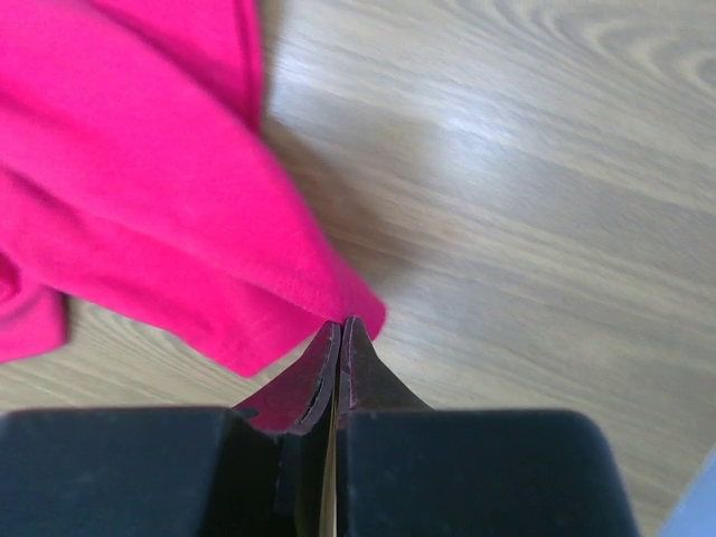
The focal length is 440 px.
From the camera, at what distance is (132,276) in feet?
0.778

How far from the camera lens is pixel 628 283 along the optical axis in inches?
8.73

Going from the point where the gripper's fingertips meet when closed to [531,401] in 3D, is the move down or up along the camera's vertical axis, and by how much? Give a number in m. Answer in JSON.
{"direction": "down", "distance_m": 0.053}

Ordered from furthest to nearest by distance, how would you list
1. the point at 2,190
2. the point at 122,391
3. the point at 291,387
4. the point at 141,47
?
1. the point at 122,391
2. the point at 2,190
3. the point at 141,47
4. the point at 291,387

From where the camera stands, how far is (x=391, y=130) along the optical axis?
0.213 metres

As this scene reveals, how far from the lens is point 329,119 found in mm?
215

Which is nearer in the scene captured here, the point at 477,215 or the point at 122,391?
the point at 477,215

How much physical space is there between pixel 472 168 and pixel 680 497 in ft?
0.737

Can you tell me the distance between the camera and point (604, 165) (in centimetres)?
20.8

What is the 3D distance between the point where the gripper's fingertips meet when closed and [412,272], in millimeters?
90

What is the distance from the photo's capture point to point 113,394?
27.2cm

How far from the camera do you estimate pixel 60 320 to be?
10.14 inches

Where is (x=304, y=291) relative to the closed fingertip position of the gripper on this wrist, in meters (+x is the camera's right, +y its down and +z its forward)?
(-0.021, -0.010, 0.062)

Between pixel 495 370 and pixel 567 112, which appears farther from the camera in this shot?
pixel 495 370

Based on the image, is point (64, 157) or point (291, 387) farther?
point (64, 157)

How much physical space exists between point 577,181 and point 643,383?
0.116m

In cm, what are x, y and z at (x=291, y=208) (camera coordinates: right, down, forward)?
(-3.2, -2.9, 20.7)

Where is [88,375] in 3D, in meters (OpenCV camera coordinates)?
(-0.168, 0.064, 0.270)

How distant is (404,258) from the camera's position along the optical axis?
230 mm

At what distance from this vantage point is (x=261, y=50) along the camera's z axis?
20.9 cm

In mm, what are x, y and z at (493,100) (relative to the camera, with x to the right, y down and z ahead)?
(62, -80, 205)

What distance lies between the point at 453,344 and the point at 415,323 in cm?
2.4

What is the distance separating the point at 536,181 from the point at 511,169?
0.044ft

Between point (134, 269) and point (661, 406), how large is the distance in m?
0.295

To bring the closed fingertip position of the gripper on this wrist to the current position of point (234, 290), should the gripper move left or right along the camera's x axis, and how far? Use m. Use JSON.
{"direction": "left", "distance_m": 0.060}

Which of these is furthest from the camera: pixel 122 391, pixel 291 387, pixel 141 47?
pixel 122 391

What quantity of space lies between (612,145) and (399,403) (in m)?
0.187
